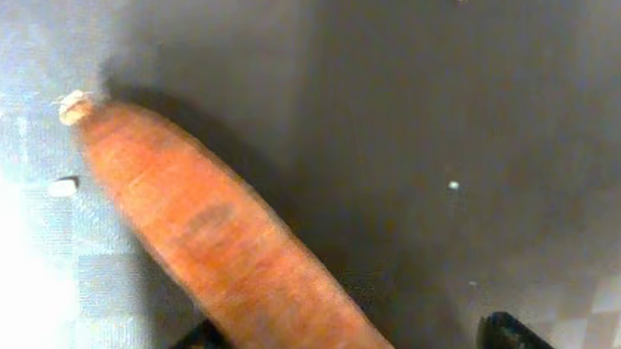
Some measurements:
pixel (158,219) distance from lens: 0.08 m
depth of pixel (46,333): 0.09 m
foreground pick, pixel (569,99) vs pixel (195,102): pixel (195,102)
